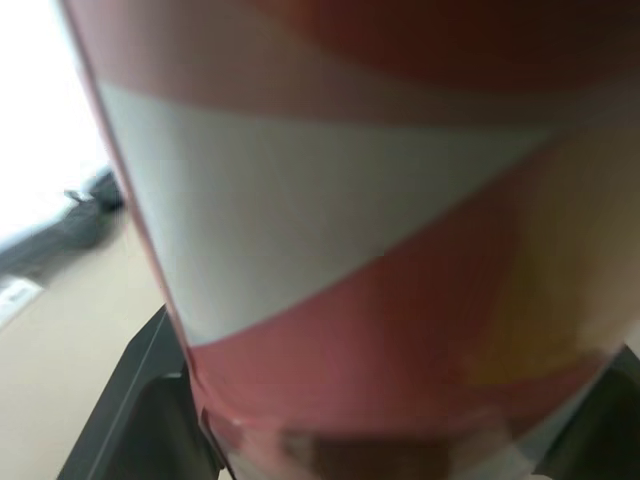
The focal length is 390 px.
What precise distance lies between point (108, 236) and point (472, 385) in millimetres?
416

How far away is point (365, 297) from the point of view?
0.198ft

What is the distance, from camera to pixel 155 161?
58 mm

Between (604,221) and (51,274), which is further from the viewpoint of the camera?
(51,274)

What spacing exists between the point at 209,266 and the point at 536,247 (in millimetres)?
50

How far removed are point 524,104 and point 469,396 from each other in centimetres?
4.7

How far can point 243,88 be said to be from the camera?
53mm

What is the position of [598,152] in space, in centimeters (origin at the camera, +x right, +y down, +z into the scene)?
(3.8, -1.2, 5.3)

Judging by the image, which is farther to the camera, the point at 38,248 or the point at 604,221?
the point at 38,248

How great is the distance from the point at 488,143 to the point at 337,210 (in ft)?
0.075

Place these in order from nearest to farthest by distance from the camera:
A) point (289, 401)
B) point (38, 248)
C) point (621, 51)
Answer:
1. point (621, 51)
2. point (289, 401)
3. point (38, 248)

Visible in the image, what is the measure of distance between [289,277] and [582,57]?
4.9cm

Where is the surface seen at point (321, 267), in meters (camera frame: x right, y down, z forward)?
(0.000, 0.005, 0.060)

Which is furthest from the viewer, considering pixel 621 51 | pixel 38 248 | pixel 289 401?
pixel 38 248

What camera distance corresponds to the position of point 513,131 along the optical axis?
0.177 feet

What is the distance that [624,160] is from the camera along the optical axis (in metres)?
0.054

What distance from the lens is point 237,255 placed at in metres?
0.062

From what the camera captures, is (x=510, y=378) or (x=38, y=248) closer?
(x=510, y=378)

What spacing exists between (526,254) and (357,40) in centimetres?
3.8

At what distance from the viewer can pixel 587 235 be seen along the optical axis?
5.7 cm

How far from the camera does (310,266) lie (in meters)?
0.060

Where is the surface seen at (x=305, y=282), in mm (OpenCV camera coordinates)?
(-2, 7, 61)

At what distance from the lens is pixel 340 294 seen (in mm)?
61
